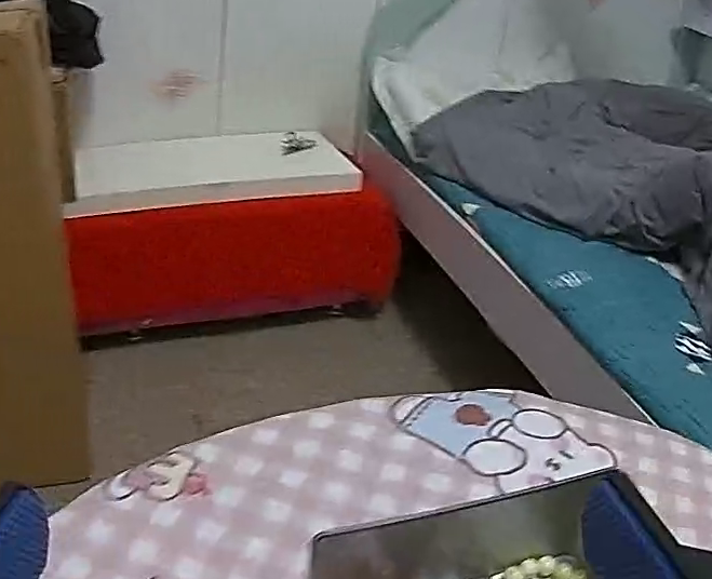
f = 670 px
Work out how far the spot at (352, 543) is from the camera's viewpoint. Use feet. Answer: 0.8
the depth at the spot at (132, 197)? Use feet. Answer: 4.4
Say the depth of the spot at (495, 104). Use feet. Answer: 5.1
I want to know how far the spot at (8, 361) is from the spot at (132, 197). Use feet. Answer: 1.6
